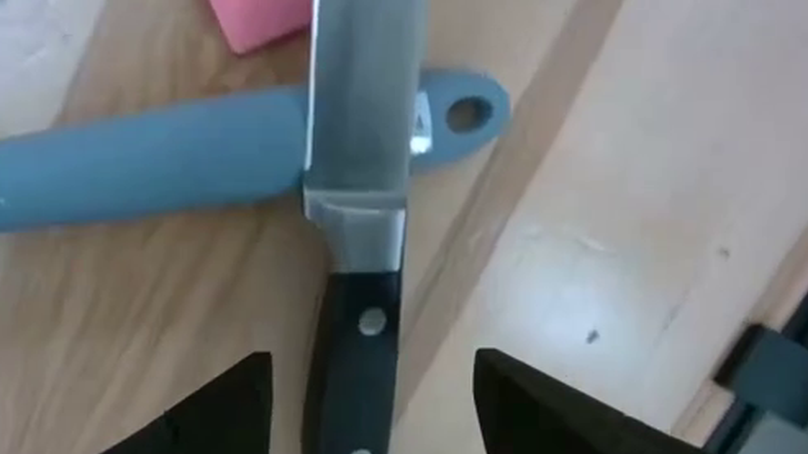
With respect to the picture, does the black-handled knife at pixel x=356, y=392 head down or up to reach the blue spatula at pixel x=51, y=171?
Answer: Up.
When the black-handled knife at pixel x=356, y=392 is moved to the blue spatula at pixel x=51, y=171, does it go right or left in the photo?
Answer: Left.
